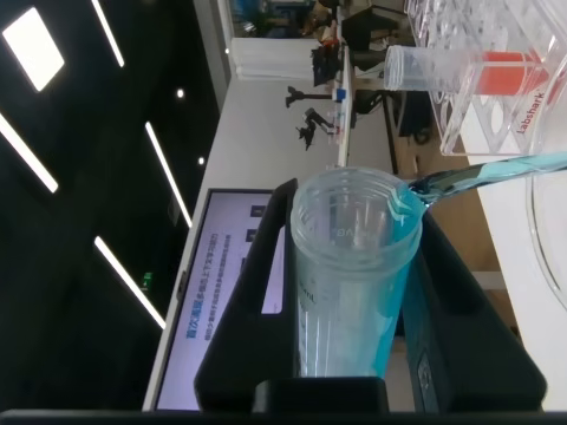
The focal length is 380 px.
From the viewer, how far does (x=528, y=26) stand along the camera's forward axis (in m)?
0.30

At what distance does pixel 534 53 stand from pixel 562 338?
0.20m

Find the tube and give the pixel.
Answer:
(347, 283)

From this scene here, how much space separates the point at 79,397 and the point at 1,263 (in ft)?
5.41

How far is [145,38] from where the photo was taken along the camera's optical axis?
4884mm

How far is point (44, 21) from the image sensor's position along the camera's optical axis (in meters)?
3.68

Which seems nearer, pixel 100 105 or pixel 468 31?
pixel 468 31

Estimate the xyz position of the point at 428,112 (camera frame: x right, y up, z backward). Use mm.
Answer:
(1130, 778, -2884)

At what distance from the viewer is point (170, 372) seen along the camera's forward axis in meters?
2.83

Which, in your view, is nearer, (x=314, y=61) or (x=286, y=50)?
(x=314, y=61)

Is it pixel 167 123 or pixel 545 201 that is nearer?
pixel 545 201

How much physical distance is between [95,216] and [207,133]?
94.23 inches

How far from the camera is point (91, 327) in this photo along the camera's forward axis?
13.731 feet

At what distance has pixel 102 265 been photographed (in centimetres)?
431.6

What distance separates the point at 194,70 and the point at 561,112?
611.7 centimetres

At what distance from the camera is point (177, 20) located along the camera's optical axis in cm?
541.9

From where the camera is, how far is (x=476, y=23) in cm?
33.1

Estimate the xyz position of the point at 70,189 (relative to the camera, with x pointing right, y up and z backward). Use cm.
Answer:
(-211.4, 23.1, -395.1)
